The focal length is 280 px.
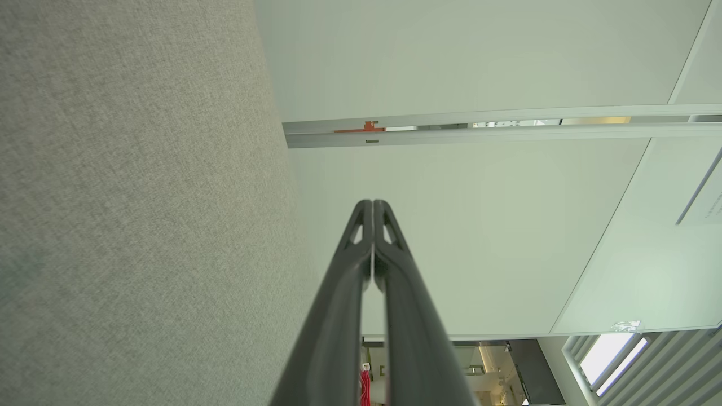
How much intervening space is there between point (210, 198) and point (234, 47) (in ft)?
0.517

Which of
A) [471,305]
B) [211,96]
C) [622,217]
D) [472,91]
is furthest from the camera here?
[471,305]

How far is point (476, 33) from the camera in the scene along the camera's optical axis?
597 mm

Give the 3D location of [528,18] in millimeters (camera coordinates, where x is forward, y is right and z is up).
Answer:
(577, 355, 376)

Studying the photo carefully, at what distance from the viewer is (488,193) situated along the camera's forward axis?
2.706ft

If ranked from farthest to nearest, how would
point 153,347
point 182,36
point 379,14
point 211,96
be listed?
1. point 379,14
2. point 211,96
3. point 182,36
4. point 153,347

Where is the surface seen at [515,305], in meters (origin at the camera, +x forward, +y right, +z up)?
(1.120, 0.629, -0.465)

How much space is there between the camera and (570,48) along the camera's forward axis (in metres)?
0.604

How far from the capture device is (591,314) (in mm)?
1180

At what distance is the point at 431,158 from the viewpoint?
76.9 cm

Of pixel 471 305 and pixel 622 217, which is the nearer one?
pixel 622 217

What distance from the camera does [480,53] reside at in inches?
24.38

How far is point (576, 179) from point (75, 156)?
39.74 inches

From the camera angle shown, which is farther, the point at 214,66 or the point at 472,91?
the point at 472,91

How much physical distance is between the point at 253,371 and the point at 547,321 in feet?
4.402

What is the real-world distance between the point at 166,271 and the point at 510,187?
0.854 metres

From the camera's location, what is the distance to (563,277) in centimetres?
101.9

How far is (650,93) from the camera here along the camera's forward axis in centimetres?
64.5

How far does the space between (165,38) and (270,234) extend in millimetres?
217

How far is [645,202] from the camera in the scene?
834 millimetres

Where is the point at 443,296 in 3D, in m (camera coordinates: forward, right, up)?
(1.098, 0.322, -0.415)

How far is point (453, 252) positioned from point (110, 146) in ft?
3.182

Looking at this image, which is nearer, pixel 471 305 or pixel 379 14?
pixel 379 14
